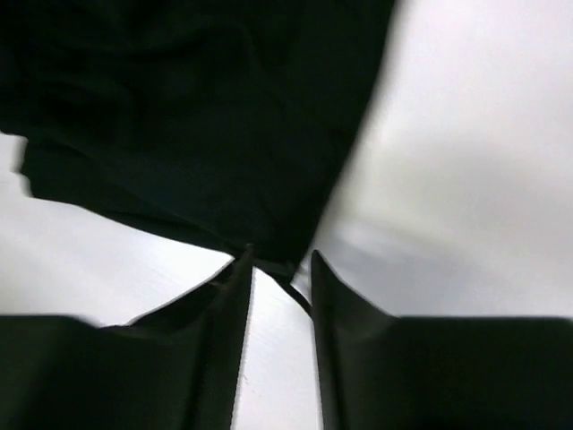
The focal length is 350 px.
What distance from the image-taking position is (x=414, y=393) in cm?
3.3

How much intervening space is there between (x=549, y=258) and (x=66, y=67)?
32.2 centimetres

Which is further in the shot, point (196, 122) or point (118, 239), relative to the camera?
point (118, 239)

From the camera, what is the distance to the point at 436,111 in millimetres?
196

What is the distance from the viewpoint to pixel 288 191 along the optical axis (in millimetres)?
215

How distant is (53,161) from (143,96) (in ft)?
0.289

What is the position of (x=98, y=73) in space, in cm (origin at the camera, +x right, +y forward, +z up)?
(-12.9, 22.9, 9.1)

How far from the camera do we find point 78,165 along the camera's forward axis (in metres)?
0.244

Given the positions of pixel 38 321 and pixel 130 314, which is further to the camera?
pixel 130 314

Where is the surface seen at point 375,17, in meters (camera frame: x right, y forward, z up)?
(0.044, 0.191, 0.107)

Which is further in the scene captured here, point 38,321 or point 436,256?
point 436,256

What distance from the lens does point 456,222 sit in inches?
7.97

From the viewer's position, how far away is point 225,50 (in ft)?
0.697

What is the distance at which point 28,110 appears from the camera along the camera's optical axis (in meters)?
0.238

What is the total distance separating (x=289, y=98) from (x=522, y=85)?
0.412 ft

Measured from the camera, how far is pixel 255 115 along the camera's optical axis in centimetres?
21.3

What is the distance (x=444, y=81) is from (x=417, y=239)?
0.296 feet
